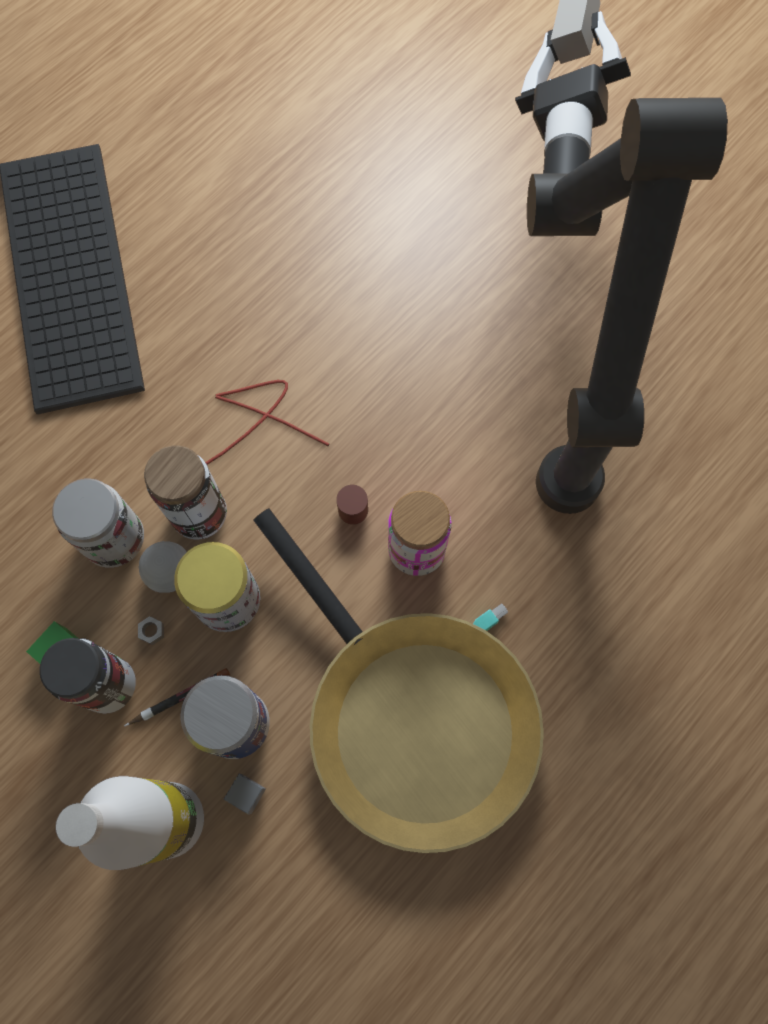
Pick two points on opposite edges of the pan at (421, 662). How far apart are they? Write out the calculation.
Real size ≈ 20.1 cm
Opposite edges: (317, 689), (502, 643)
Apparent size = √((502 − 317)² + (689 − 643)²) = 191 px
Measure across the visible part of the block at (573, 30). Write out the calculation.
Real size ≈ 4.2 cm
Opposite edges: (554, 26), (592, 34)
Apparent size = √((592 − 554)² + (34 − 26)²) = 39 px
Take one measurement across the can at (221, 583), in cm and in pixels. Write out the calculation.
Real size ≈ 7.1 cm
Opposite edges: (193, 612), (244, 561)
Apparent size = √((244 − 193)² + (612 − 561)²) = 72 px
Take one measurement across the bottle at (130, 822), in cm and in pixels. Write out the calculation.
Real size ≈ 7.6 cm
Opposite edges: (120, 776), (139, 865)
Apparent size = √((139 − 120)² + (865 − 776)²) = 91 px
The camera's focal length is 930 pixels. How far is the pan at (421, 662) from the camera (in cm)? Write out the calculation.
Distance = focal length × real size / apparent size = 930 × 20.1 / 191 = 97.9 cm
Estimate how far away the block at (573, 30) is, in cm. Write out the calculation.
Distance = focal length × real size / apparent size = 930 × 4.2 / 39 = 100.2 cm
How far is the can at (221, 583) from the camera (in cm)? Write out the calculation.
Distance = focal length × real size / apparent size = 930 × 7.1 / 72 = 91.7 cm
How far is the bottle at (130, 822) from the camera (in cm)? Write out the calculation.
Distance = focal length × real size / apparent size = 930 × 7.6 / 91 = 77.7 cm
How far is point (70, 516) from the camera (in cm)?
95.7
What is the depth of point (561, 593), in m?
1.046
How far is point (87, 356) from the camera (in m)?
1.117
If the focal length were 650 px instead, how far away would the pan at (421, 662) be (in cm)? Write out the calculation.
Distance = focal length × real size / apparent size = 650 × 20.1 / 191 = 68.4 cm
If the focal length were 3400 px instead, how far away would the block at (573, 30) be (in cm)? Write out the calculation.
Distance = focal length × real size / apparent size = 3400 × 4.2 / 39 = 366.2 cm
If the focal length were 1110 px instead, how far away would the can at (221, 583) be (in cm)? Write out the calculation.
Distance = focal length × real size / apparent size = 1110 × 7.1 / 72 = 109.5 cm
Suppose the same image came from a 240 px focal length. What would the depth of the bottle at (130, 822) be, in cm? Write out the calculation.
Distance = focal length × real size / apparent size = 240 × 7.6 / 91 = 20.0 cm
